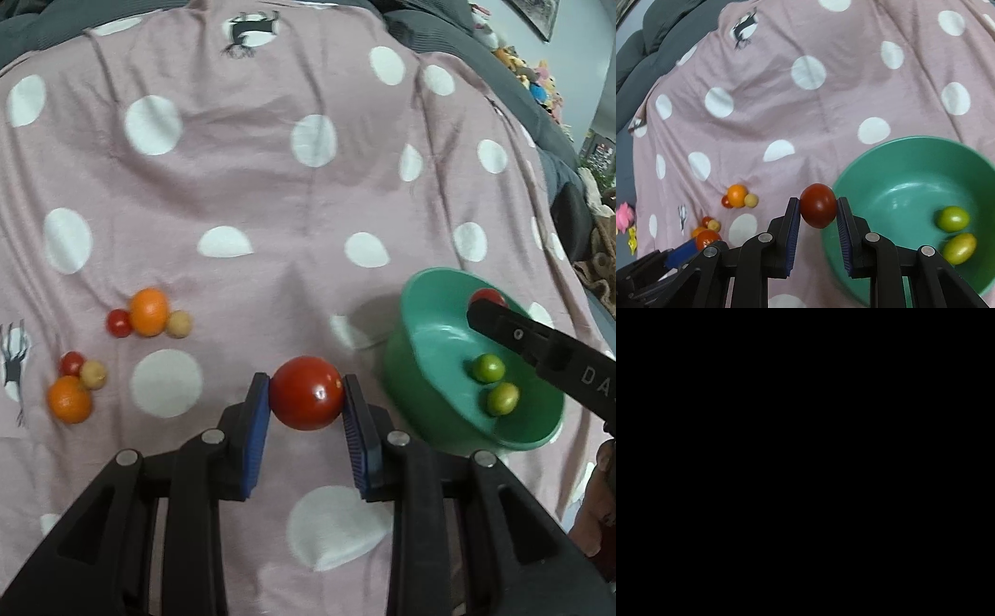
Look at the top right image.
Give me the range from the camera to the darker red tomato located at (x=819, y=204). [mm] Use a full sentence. The depth of the darker red tomato located at (x=819, y=204) is 111 millimetres.
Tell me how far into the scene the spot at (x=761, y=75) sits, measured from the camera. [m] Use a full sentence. In this image, the depth of the spot at (x=761, y=75) is roughly 0.335 metres.
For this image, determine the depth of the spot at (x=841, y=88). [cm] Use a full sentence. Seen from the camera, the spot at (x=841, y=88) lies at a depth of 36.3 centimetres.
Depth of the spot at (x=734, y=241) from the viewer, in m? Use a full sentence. From the viewpoint of this photo, the spot at (x=734, y=241) is 0.292 metres away.
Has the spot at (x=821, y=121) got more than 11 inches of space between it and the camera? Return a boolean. true
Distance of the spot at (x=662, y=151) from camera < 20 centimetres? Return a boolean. false
